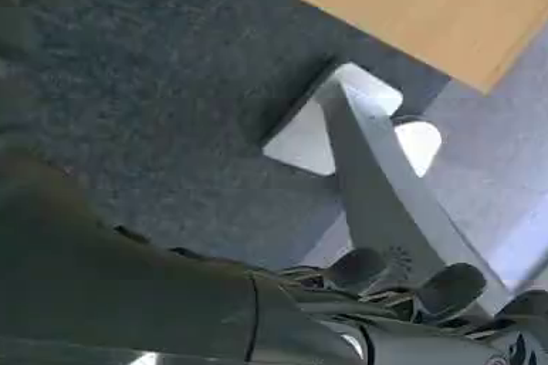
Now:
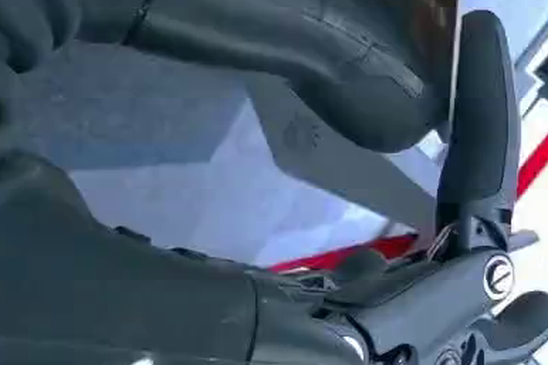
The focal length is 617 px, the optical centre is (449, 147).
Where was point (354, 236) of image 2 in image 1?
hidden
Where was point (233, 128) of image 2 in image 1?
[321, 243]
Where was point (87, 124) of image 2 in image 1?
[187, 227]
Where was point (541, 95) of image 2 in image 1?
out of view
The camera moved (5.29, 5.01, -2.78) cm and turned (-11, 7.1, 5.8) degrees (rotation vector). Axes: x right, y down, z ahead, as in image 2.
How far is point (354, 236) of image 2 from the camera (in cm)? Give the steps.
In image 1: hidden, so can't triangulate
Depth by eye ≈ 373.0 cm
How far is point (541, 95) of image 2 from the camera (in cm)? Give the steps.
In image 1: out of view, so can't triangulate
Depth by eye ≈ 393.5 cm
